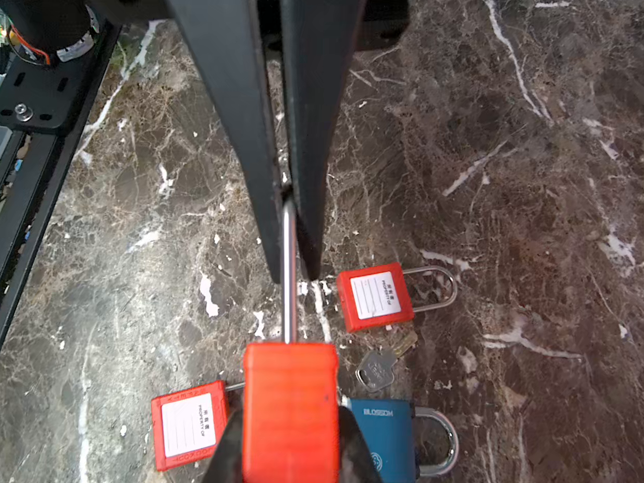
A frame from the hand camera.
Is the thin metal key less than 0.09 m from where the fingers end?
no
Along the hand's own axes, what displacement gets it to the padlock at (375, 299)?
0.065 m right; 0.067 m down; 0.135 m forward
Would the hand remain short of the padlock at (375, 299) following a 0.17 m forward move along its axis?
no
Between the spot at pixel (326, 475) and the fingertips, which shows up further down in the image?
the spot at pixel (326, 475)
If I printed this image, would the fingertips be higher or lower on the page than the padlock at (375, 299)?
lower
